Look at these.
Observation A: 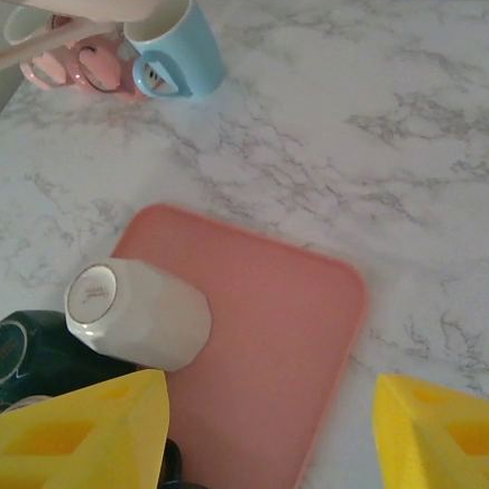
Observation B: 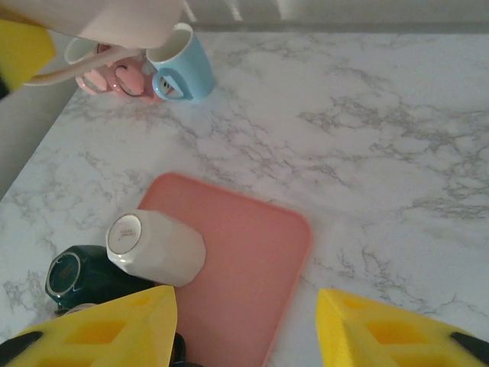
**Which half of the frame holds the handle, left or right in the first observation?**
left

